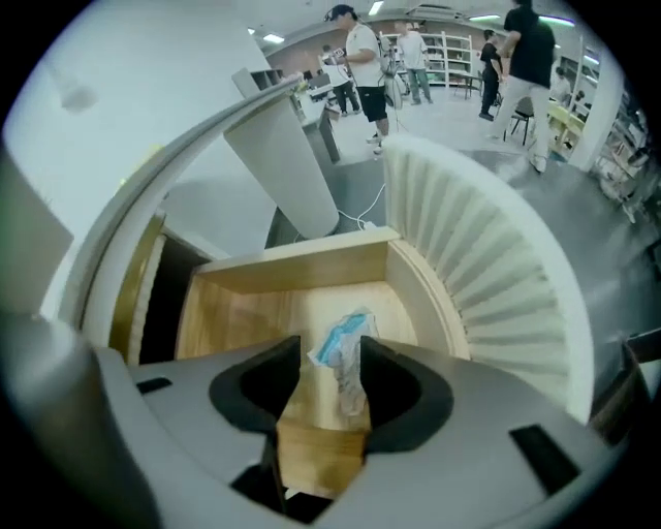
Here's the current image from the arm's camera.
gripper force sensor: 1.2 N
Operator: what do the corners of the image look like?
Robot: they're blacked out, as if shot through a round fisheye lens.
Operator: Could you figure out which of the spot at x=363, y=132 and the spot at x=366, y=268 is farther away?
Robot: The spot at x=363, y=132.
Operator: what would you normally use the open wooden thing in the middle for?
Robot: it's a drawer, used for storing things.
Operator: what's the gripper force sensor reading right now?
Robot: 1.2 N
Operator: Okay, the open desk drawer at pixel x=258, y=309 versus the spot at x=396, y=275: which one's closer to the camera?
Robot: The spot at x=396, y=275.
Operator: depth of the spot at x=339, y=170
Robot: Roughly 129.1 centimetres.
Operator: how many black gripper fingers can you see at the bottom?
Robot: two
